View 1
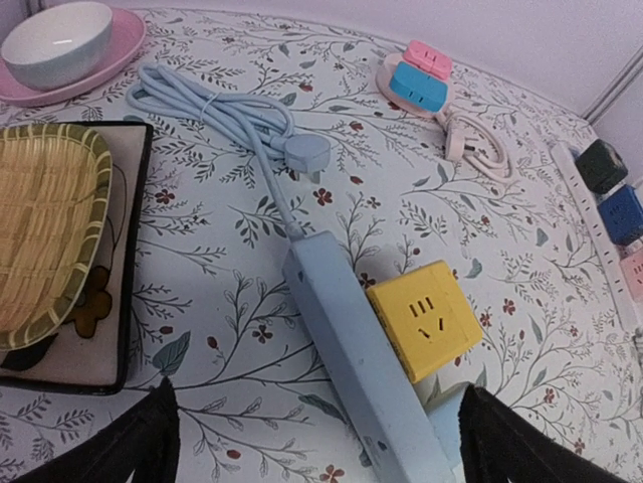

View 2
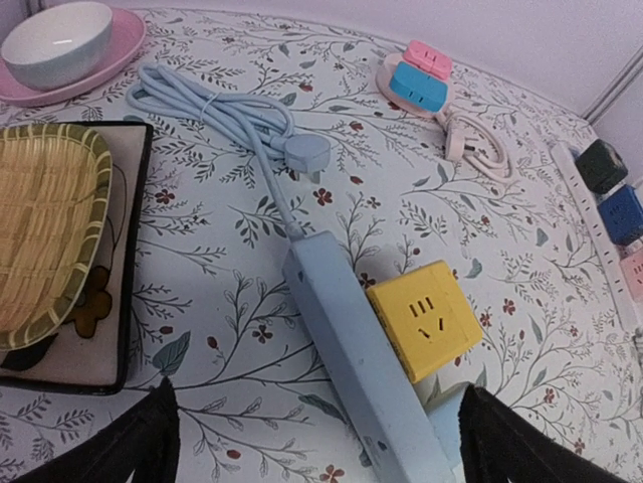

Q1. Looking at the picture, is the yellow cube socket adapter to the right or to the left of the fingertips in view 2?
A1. right

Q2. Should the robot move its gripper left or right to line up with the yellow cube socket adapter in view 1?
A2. right

